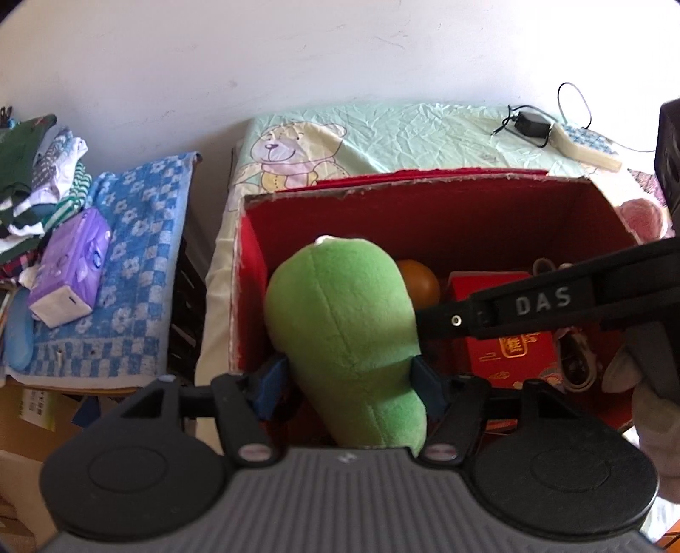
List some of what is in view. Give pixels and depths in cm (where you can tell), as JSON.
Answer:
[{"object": "bear-print sheet", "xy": [382, 132], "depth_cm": 47.8}, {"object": "tissue pack", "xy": [72, 272]}, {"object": "remote", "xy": [586, 144], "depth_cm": 44.1}, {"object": "green plush toy", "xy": [344, 323], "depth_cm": 13.8}, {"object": "red cardboard box", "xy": [425, 181], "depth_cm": 20.1}, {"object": "blue towel", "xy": [140, 238], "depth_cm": 37.4}]

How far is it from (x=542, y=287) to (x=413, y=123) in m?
0.496

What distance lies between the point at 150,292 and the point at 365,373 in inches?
12.24

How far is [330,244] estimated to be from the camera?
147 millimetres

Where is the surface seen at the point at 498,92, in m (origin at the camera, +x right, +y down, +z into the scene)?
(0.318, -0.409, 0.534)

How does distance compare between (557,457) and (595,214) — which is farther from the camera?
(595,214)

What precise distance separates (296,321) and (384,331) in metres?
0.041

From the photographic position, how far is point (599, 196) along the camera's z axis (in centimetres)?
20.6

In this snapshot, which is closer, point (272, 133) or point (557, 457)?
point (557, 457)

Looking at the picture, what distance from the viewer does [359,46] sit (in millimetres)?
445

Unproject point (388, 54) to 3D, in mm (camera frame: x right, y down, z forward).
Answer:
(70, -415, 462)

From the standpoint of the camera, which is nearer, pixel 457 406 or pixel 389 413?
pixel 457 406

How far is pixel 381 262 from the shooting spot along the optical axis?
15.0 centimetres

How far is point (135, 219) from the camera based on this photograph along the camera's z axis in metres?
0.398

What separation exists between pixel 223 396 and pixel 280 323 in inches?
2.53

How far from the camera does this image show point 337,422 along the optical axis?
0.145m

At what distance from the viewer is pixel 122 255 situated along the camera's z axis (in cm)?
35.9

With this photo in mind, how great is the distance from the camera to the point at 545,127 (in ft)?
1.560
